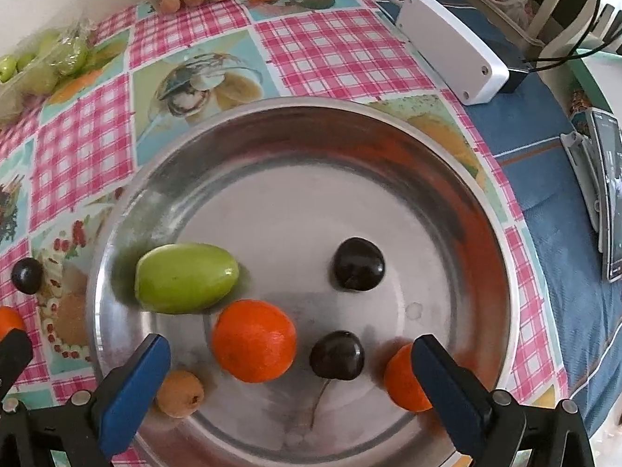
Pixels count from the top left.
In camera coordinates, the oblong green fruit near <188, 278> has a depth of 12.8 cm.
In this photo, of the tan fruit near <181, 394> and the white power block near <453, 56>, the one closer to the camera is the tan fruit.
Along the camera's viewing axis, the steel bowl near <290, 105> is 14.3 cm out.
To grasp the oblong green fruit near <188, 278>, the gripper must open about 3.5 cm.
